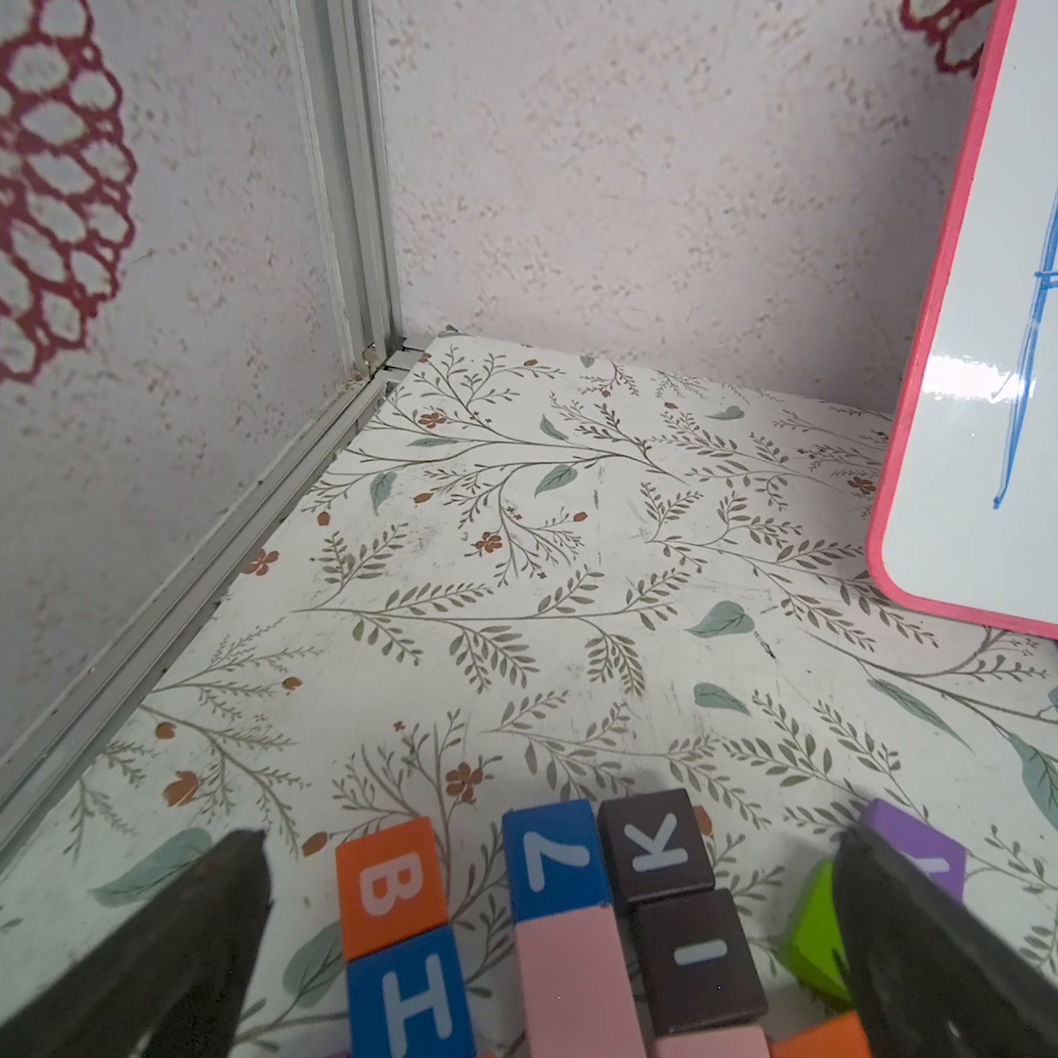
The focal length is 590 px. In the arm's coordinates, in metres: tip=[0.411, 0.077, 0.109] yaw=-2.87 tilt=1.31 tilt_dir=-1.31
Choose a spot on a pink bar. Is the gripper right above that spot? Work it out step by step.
Pink bar: at (575, 982)
Spot straight below the gripper: (554, 1004)
Gap right in the image ≈ 0.005 m
Gap up in the image ≈ 0.005 m
Image right, in the arm's axes = (cos(yaw), sin(yaw)) = (cos(-2.87), sin(-2.87)) = (-0.963, -0.268)
Image up, in the arm's axes = (-sin(yaw), cos(yaw)) = (0.268, -0.963)
Move = gap right * image right + gap up * image up = 0.005 * (-0.963, -0.268) + 0.005 * (0.268, -0.963) = (-0.003, -0.006) m
New position = tip + move = (0.411, 0.077) + (-0.003, -0.006) = (0.408, 0.071) m
Distance to move = sqrt((-0.003)^2 + (-0.006)^2) = 0.007 m
Lined up (within 0.02 m)? 0.007 < 0.02, so yes
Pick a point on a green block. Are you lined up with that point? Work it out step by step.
Green block: at (810, 953)
Spot straight below the gripper: (554, 1004)
Gap right in the image ≈ 0.074 m
Gap up in the image ≈ 0.012 m
Image right, in the arm's axes = (cos(yaw), sin(yaw)) = (cos(-2.87), sin(-2.87)) = (-0.963, -0.268)
Image up, in the arm's axes = (-sin(yaw), cos(yaw)) = (0.268, -0.963)
Move = gap right * image right + gap up * image up = 0.074 * (-0.963, -0.268) + 0.012 * (0.268, -0.963) = (-0.068, -0.031) m
New position = tip + move = (0.411, 0.077) + (-0.068, -0.031) = (0.343, 0.046) m
Distance to move = sqrt((-0.068)^2 + (-0.031)^2) = 0.075 m
Lined up (within 0.02 m)? 0.075 >= 0.02, so no
